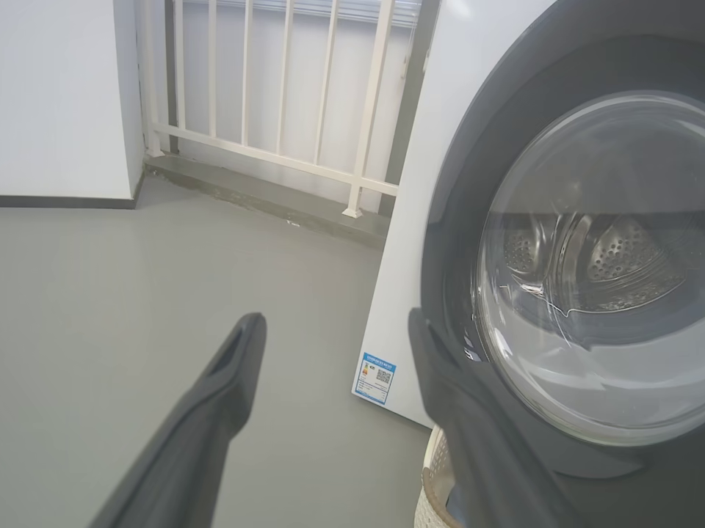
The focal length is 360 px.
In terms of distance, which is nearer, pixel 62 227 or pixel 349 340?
pixel 349 340

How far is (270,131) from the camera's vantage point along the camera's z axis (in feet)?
4.453

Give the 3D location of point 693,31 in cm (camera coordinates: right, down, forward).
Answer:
(34.5, -23.5, 34.2)

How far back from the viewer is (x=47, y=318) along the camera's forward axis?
81.0 centimetres

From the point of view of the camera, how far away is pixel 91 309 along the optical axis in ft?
2.826

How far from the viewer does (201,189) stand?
1.488m

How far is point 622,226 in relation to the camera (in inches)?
18.65

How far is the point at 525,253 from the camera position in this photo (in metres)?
0.526

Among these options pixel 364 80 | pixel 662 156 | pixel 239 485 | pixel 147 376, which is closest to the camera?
pixel 662 156

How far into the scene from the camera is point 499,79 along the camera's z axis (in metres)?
0.415

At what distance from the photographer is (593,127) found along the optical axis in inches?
16.54

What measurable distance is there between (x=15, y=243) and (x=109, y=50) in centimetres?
65.7

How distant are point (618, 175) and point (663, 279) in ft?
0.514

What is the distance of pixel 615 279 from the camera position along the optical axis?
0.501 metres

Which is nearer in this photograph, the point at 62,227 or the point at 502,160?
the point at 502,160

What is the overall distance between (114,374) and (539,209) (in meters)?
0.816

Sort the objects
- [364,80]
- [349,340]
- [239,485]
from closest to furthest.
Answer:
1. [239,485]
2. [349,340]
3. [364,80]

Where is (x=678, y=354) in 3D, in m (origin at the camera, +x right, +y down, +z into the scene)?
(0.440, 0.123, 0.481)

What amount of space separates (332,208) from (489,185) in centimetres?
96.9

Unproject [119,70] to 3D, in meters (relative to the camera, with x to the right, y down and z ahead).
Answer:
(-0.722, -0.603, 1.068)

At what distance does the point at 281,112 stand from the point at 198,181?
460mm

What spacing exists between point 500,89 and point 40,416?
87.1 cm

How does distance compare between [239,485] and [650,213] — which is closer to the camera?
[650,213]
